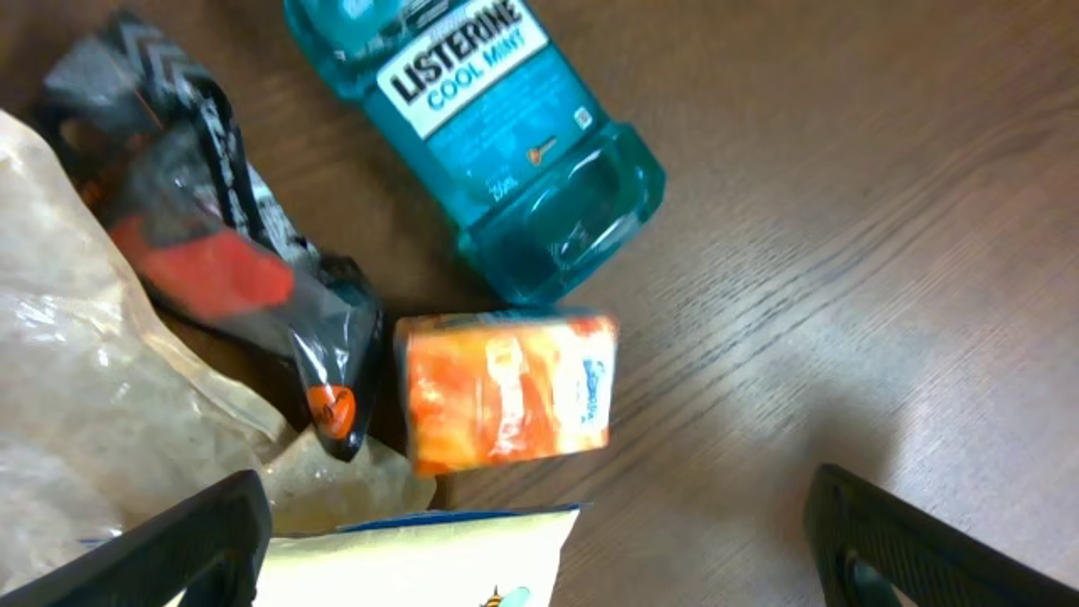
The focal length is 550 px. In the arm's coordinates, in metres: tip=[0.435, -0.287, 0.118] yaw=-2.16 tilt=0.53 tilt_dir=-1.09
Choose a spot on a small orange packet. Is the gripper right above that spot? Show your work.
Small orange packet: at (508, 371)
Where the gripper would land: (460, 402)
Gap right in the image ≈ 0.016 m
Gap up in the image ≈ 0.010 m
Image right, in the arm's axes = (cos(yaw), sin(yaw)) = (cos(-2.16), sin(-2.16)) = (-0.556, -0.831)
Image up, in the arm's axes = (-sin(yaw), cos(yaw)) = (0.831, -0.556)
Move = gap right × image right + gap up × image up = 0.016 × (-0.556, -0.831) + 0.010 × (0.831, -0.556) = (-0.001, -0.019) m
New position = tip + move = (0.435, -0.287) + (-0.001, -0.019) = (0.434, -0.306) m
Length of the move = √((-0.001)² + (-0.019)²) = 0.019 m
Lined up (within 0.02 m)? 0.019 < 0.02, so yes
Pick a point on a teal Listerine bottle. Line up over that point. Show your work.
Teal Listerine bottle: at (542, 174)
Where the gripper would land: (460, 402)
Gap right in the image ≈ 0.025 m
Gap up in the image ≈ 0.078 m
Image right, in the arm's axes = (cos(yaw), sin(yaw)) = (cos(-2.16), sin(-2.16)) = (-0.556, -0.831)
Image up, in the arm's axes = (-sin(yaw), cos(yaw)) = (0.831, -0.556)
Move = gap right × image right + gap up × image up = 0.025 × (-0.556, -0.831) + 0.078 × (0.831, -0.556) = (0.051, -0.064) m
New position = tip + move = (0.435, -0.287) + (0.051, -0.064) = (0.486, -0.351) m
Length of the move = √(0.051² + (-0.064)²) = 0.082 m
Lined up before the move (within 0.02 m)? 0.082 ≥ 0.02, so no
